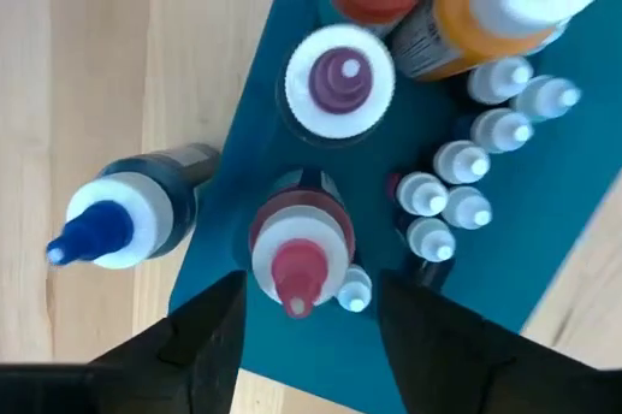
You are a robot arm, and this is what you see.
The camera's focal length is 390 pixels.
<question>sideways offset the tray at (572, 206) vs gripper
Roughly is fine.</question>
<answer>11 centimeters right.</answer>
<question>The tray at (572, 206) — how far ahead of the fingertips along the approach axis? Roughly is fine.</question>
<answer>Approximately 5 centimeters.</answer>
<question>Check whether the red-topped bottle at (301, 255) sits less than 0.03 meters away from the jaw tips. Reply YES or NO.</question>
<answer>YES.</answer>
